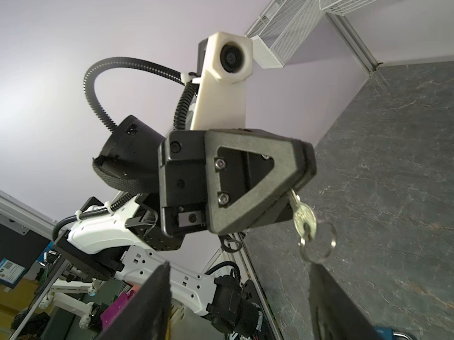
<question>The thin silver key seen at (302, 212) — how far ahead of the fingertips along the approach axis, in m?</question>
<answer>It's 0.025 m.</answer>
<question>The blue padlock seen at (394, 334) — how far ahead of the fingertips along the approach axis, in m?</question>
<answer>It's 0.131 m.</answer>
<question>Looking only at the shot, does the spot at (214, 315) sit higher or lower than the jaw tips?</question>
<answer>The spot at (214, 315) is lower in the shot.</answer>
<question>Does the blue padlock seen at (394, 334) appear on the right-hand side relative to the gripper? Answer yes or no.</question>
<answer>Yes.</answer>
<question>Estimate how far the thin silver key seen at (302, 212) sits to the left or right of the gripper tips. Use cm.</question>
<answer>Roughly 3.1 cm to the right for the thin silver key seen at (302, 212).</answer>
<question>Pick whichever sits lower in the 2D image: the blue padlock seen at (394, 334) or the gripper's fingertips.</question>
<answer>The blue padlock seen at (394, 334) is lower in the 2D image.</answer>
